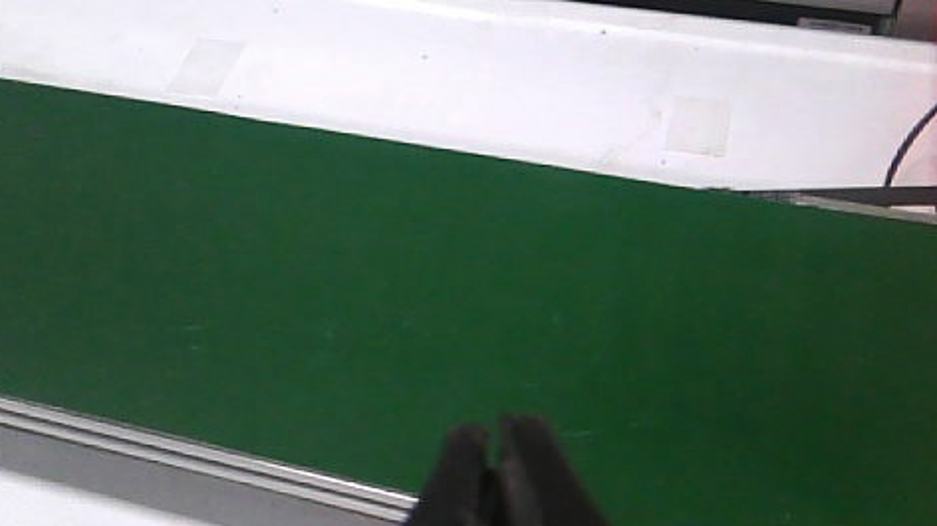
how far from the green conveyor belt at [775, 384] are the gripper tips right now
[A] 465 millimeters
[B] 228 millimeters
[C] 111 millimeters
[B] 228 millimeters
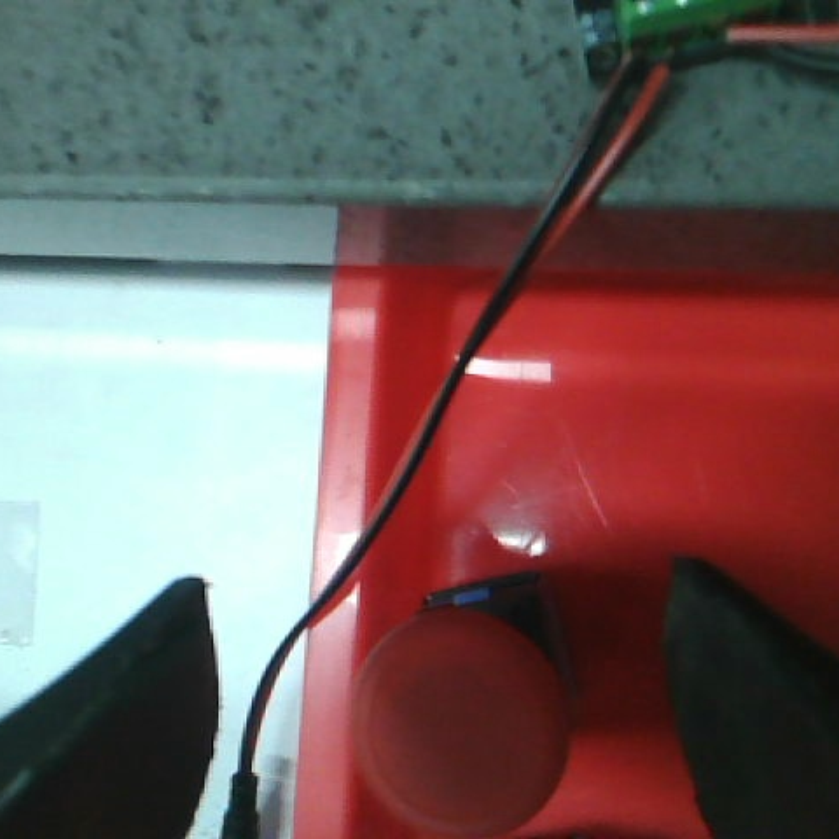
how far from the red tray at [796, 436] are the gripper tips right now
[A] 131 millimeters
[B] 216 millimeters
[A] 131 millimeters
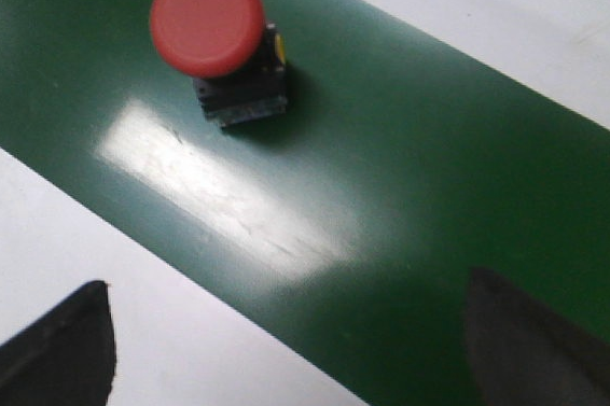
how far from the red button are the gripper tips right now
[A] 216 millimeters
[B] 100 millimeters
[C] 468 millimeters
[B] 100 millimeters
